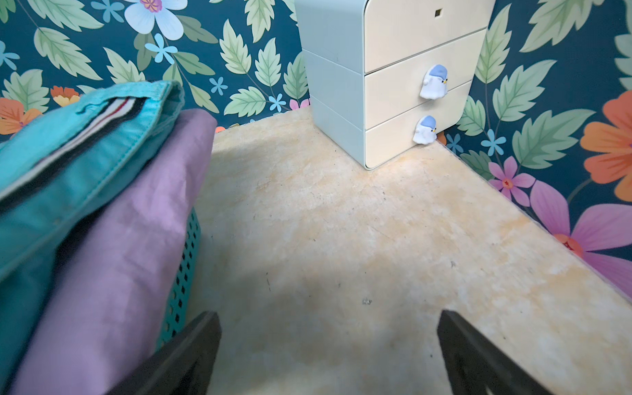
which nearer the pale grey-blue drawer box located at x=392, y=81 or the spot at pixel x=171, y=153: The spot at pixel x=171, y=153
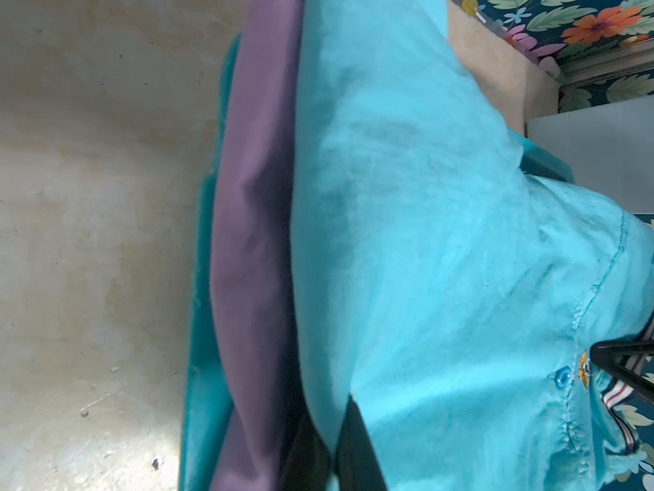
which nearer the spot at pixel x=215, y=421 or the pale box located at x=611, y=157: The spot at pixel x=215, y=421
